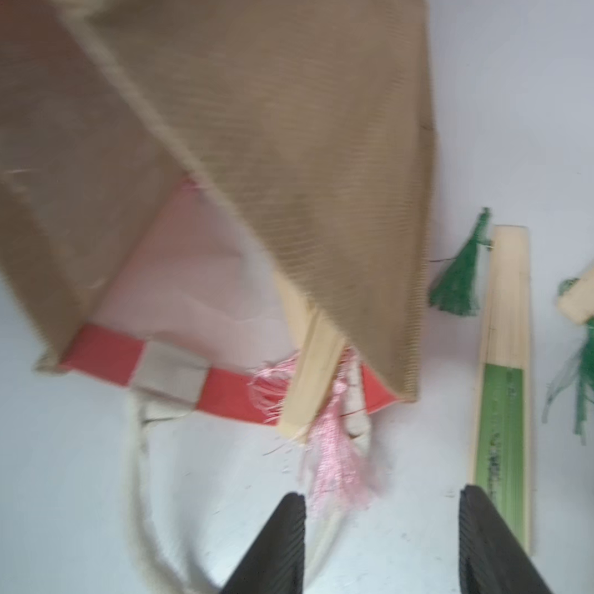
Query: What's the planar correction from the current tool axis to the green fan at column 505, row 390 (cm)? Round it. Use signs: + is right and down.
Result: 10, 8
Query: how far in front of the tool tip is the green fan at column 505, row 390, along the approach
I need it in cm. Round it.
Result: 13
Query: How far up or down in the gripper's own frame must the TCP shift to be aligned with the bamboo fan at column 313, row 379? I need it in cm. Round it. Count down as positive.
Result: 7
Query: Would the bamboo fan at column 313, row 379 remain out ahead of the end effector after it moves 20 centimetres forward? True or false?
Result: False.
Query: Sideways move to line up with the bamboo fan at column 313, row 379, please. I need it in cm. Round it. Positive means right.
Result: -2
